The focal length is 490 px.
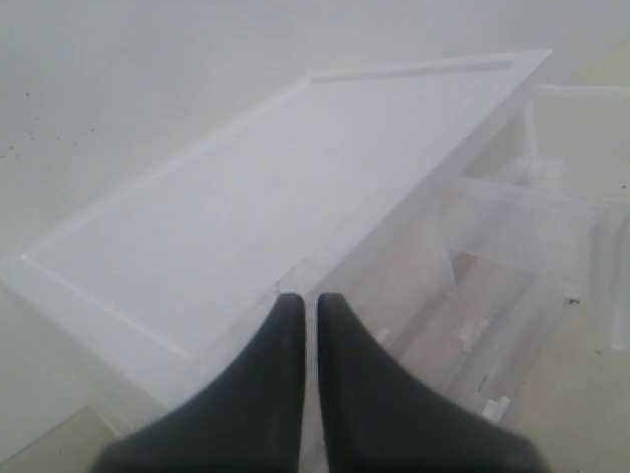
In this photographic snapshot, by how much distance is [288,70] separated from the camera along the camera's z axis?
0.51 metres

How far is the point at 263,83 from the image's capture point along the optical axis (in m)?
0.50

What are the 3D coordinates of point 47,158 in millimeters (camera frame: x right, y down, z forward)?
(-224, -66, 415)

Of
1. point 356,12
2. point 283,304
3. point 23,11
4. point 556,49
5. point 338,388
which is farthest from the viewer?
point 556,49

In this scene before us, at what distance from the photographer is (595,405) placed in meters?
0.39

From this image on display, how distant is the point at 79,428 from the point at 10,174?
0.866 feet

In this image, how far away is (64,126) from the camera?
414 millimetres

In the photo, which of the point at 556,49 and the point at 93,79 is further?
the point at 556,49

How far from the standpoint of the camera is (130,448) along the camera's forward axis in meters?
0.06

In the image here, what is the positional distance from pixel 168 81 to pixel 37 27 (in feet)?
0.35

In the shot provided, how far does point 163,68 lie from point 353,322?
408 mm

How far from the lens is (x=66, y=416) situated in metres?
0.52

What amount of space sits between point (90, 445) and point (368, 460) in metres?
0.52

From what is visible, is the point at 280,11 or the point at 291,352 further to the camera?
the point at 280,11

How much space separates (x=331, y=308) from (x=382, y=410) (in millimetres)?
40

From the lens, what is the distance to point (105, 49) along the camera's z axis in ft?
1.35

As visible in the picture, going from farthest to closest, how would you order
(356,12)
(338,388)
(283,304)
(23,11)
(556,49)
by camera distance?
(556,49) > (356,12) > (23,11) > (283,304) > (338,388)

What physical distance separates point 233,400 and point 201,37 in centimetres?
44.5

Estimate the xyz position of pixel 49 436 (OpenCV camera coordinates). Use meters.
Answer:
(-0.267, 0.200, 0.511)

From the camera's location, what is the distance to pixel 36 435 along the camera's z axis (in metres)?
0.51

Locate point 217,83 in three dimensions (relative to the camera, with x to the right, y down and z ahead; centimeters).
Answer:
(-9.4, -14.9, 47.5)

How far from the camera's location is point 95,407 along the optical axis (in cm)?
52.5

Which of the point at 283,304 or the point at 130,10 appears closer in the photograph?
the point at 283,304
